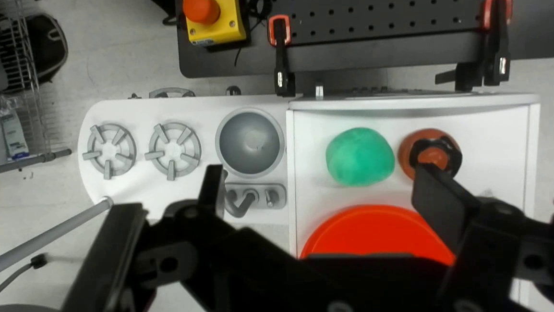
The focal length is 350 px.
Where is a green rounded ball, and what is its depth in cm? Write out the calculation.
Pixel: (360, 161)
Opposite edges: (328, 168), (390, 146)
Size in the image = √((390 − 328)² + (168 − 146)²) = 66 px
Physical size ≈ 6.5 cm
Distance from the camera = focal length × physical size ÷ size in the image = 350 × 6.5 ÷ 66 = 34.5 cm
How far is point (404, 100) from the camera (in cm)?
33.3
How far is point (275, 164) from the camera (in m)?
0.812
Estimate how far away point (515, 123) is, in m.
0.364
